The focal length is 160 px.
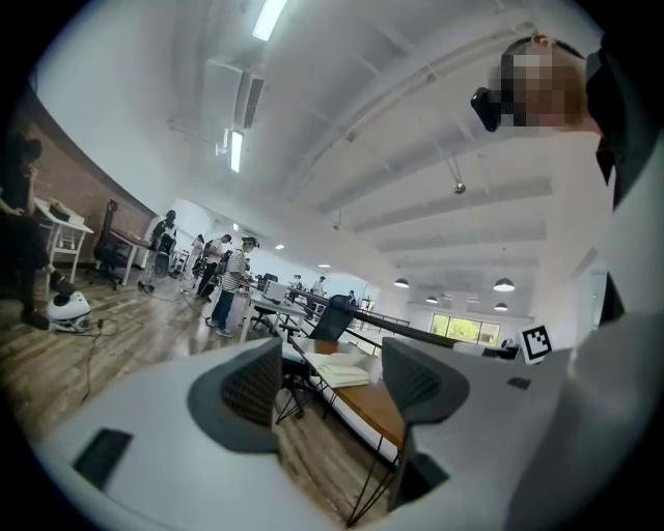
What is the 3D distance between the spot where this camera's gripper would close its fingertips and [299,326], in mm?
2197

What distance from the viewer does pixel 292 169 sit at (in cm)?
319.9

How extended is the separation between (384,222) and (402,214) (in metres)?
0.606

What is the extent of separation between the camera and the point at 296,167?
3.123 metres

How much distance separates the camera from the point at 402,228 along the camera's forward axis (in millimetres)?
4429

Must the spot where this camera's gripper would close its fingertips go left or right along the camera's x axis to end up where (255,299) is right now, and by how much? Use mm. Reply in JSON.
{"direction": "left", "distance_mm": 963}

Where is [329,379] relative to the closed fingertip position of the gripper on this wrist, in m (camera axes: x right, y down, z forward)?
(-0.016, 0.420, 0.452)

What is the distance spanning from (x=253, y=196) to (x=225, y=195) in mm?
757

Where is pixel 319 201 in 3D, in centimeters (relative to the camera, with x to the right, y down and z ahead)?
(-35.9, -182.3, 437.6)

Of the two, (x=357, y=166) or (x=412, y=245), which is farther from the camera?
(x=412, y=245)

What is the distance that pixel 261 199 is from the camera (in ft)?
13.177

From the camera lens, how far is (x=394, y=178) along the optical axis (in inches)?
105.43

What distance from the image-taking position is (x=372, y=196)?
3.616 m

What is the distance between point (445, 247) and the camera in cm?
407.8

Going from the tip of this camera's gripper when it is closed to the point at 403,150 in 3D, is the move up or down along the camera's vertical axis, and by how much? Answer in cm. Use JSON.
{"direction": "up", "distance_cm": 198.9}

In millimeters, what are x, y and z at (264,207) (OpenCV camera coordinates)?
(-1887, -1584, 4074)

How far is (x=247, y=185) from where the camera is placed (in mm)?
3765

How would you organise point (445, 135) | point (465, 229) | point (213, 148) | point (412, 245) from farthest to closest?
1. point (412, 245)
2. point (465, 229)
3. point (213, 148)
4. point (445, 135)

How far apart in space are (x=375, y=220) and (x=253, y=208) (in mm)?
3557

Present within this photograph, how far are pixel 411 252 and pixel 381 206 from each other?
87.26 inches

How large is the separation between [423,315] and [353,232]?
4.141 m

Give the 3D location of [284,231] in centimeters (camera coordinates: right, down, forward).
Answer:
(-135.8, -95.0, 442.9)

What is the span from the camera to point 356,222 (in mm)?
5075

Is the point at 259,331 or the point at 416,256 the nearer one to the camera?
the point at 259,331

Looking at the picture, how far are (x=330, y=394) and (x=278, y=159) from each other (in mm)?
4106

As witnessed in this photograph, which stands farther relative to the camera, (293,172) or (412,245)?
(412,245)

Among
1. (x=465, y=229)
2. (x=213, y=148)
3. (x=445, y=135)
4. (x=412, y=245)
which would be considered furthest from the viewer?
(x=412, y=245)
